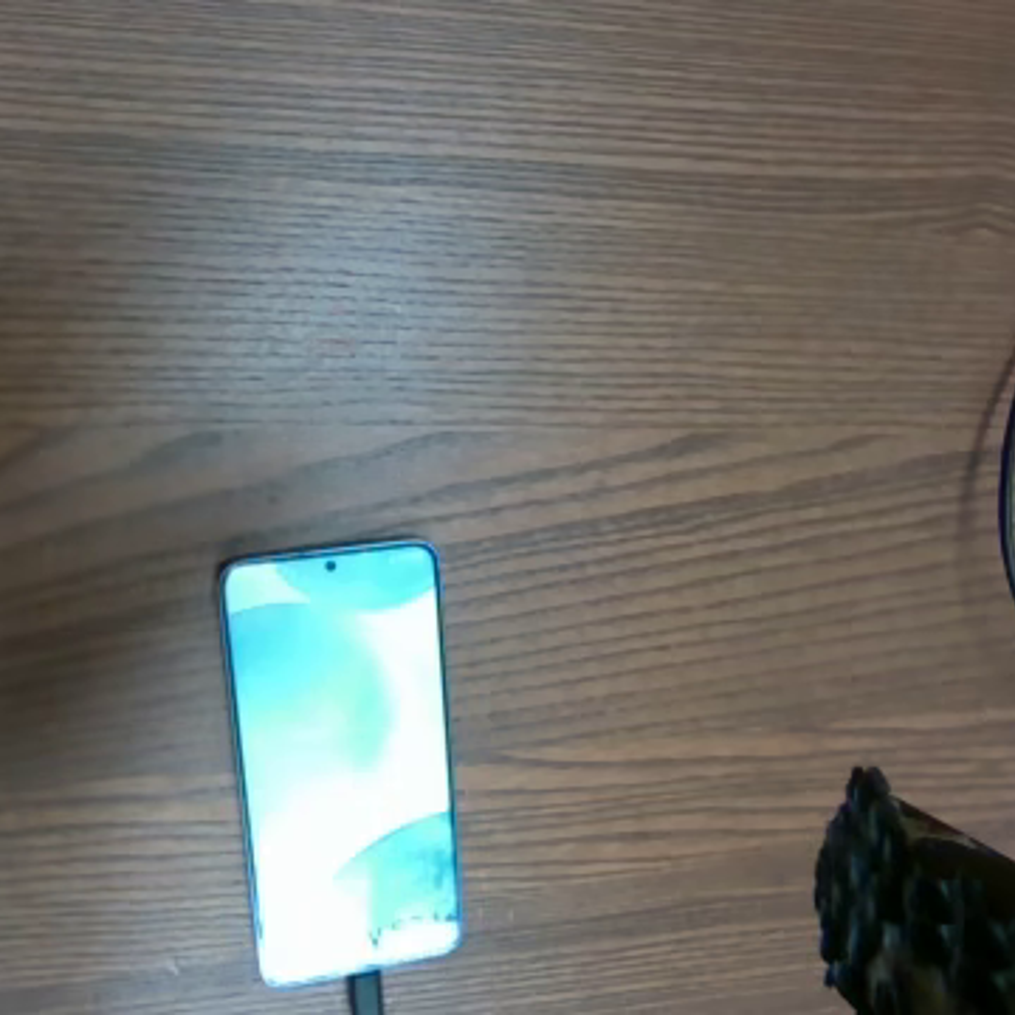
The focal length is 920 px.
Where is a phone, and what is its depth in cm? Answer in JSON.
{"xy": [328, 610], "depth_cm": 30.9}
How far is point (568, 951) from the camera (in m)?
0.36
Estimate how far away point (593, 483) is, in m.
0.34
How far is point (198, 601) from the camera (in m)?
0.31
